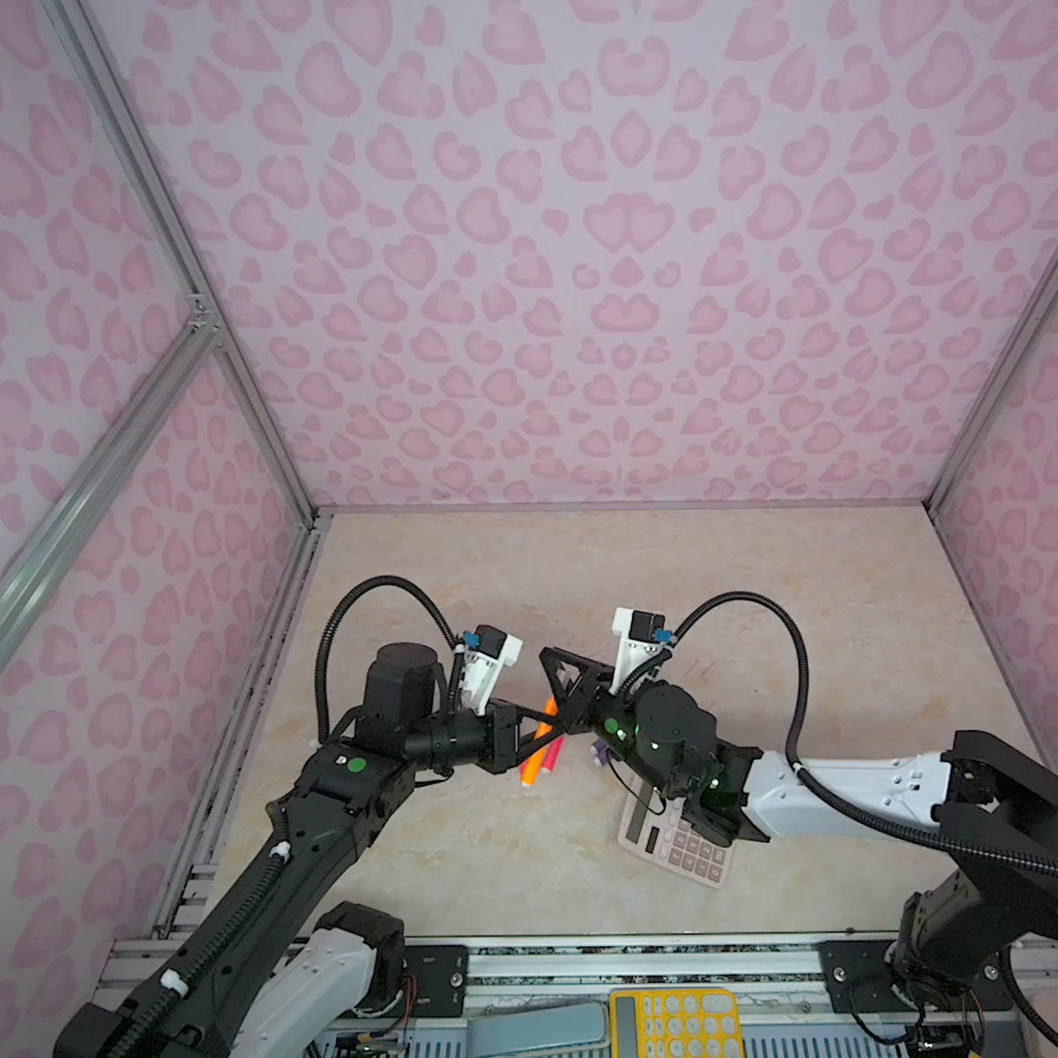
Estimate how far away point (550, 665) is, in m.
0.754
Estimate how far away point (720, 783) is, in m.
0.625
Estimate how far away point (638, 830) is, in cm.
82.8
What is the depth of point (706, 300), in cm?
96.7
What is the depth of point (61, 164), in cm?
71.0
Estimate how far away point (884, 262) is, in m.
0.923
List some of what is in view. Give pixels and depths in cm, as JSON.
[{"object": "aluminium base rail", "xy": [429, 973], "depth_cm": 74.9}]
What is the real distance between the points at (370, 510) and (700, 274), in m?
0.723
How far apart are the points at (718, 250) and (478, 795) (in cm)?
81.9
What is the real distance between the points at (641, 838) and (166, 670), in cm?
66.8
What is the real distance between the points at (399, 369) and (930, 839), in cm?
94.0
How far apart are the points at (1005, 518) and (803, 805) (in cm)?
78.3
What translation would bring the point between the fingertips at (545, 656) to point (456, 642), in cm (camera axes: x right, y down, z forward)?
-8.7, -2.5, -7.4
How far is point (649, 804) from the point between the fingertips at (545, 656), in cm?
26.0
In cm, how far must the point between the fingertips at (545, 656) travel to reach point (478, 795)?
26.7
